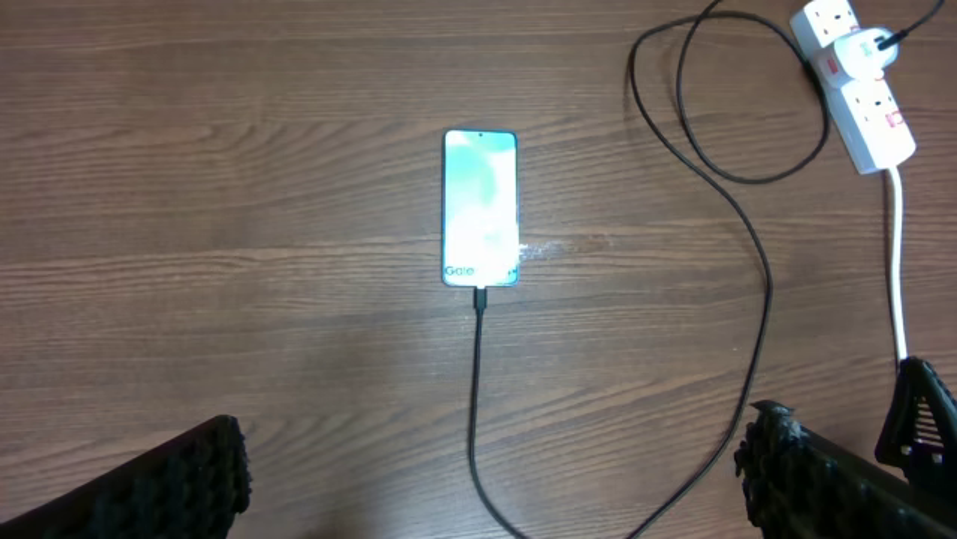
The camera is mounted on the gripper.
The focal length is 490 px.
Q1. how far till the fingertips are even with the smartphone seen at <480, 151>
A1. Approx. 42.2 centimeters.

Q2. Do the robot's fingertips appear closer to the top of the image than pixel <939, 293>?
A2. No.

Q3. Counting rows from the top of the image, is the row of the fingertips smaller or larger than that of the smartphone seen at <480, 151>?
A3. Larger.

